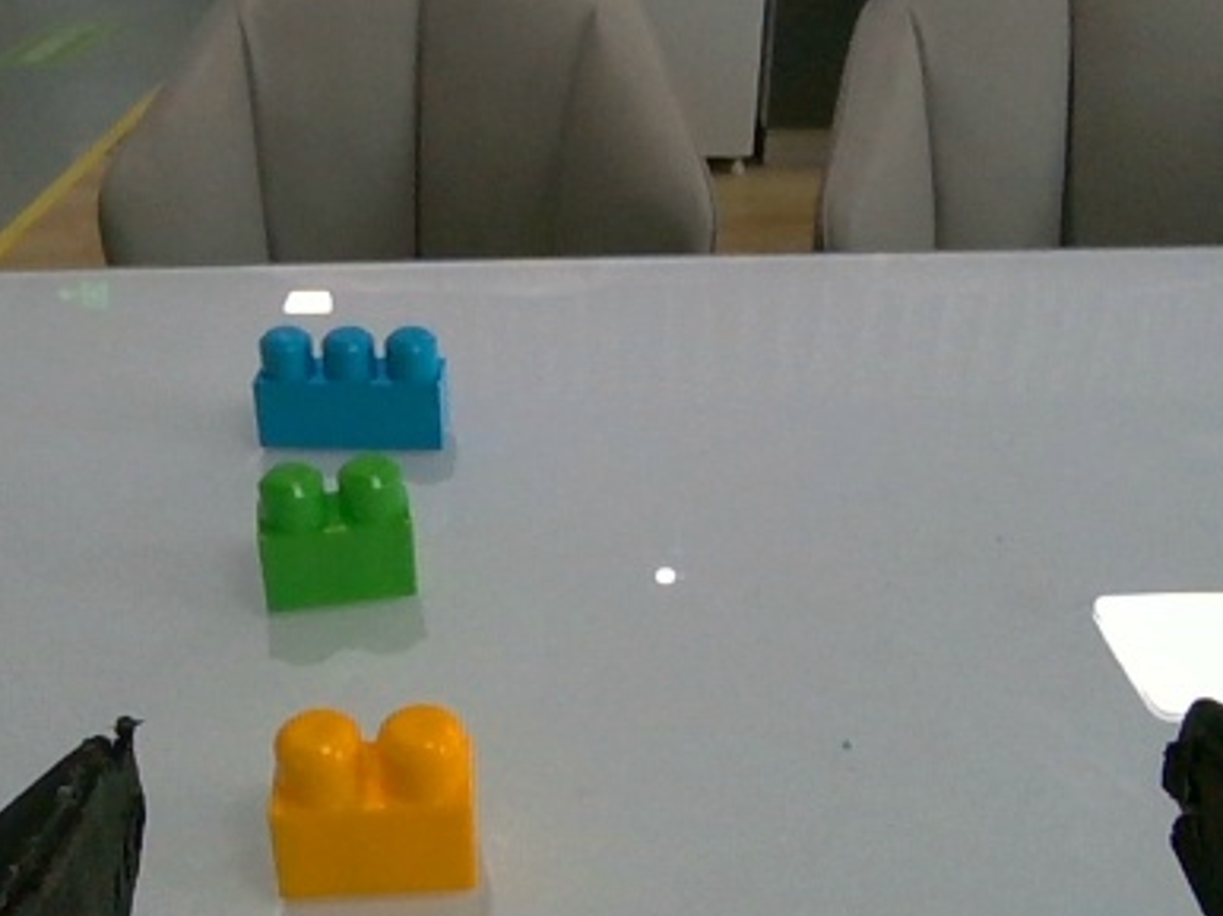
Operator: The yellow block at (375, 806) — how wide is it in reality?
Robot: 6.2 centimetres.
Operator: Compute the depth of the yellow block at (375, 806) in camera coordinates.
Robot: 38.0 centimetres.
